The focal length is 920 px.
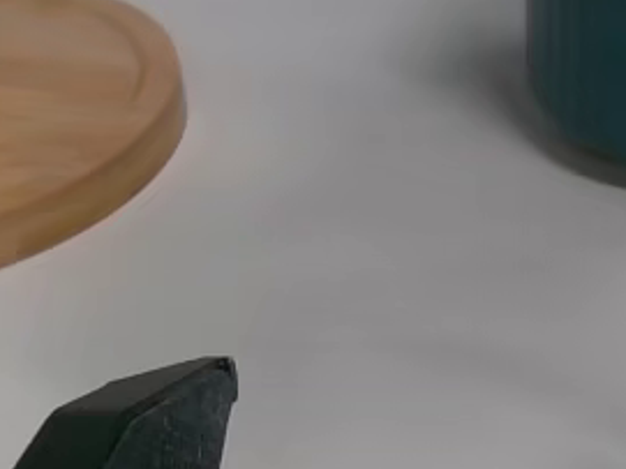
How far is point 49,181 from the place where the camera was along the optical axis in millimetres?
222

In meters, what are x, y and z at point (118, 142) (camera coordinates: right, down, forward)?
(-0.045, -0.022, 0.231)

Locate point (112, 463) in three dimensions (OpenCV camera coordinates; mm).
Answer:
(-16, 18, 73)

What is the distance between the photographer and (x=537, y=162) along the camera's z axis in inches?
8.81

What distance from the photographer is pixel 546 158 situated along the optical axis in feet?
0.738

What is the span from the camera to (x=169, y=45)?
26.4cm

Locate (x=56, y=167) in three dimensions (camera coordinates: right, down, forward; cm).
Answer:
(-5.8, -1.5, 22.6)

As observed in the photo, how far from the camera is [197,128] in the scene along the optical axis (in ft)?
0.831

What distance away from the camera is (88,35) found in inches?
10.73

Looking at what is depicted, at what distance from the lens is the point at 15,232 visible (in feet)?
0.701

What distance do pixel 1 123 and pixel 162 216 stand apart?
49mm

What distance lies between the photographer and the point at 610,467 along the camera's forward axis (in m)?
0.144

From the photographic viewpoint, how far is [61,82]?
0.839 ft
